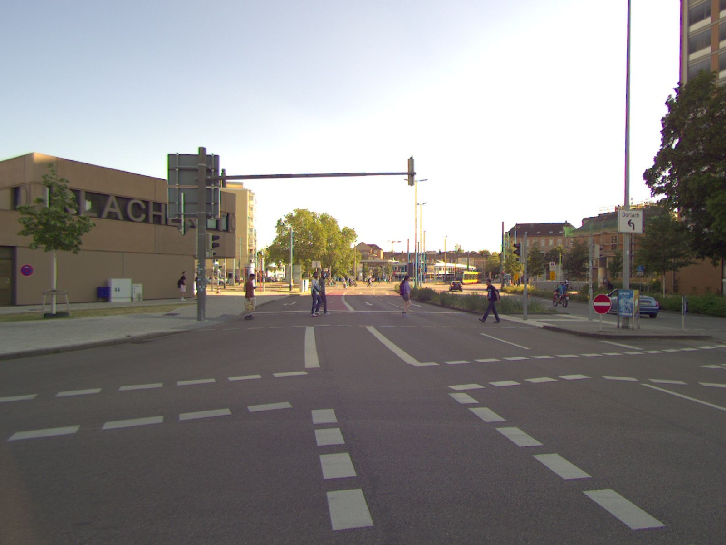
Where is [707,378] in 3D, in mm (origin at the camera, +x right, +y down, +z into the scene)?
(5611, 1662, 6893)

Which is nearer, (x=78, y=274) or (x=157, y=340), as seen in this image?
(x=157, y=340)

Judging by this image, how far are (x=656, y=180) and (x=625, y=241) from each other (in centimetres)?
4841

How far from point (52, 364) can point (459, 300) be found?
20533 millimetres

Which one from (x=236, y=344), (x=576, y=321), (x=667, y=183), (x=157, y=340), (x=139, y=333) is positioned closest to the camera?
(x=236, y=344)

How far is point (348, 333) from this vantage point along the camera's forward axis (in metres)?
11.8

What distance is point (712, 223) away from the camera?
26.4m

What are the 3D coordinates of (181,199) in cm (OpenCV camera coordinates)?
(-681, -263, 1742)

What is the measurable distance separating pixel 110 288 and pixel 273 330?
18632mm

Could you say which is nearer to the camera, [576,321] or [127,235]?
[576,321]

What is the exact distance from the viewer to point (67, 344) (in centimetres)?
1020

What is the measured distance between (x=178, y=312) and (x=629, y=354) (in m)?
16.0

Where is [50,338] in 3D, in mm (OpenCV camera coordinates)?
(-7252, 1485, 10950)

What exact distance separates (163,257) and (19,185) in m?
8.03

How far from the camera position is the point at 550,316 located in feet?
59.5

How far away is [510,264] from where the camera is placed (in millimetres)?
63331

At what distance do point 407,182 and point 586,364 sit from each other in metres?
11.7

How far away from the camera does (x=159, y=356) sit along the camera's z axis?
340 inches

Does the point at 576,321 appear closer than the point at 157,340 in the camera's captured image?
No

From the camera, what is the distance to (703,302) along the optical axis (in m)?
24.3

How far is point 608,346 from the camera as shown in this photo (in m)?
10.3

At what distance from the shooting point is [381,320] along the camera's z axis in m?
15.4

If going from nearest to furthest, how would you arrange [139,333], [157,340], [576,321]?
1. [157,340]
2. [139,333]
3. [576,321]
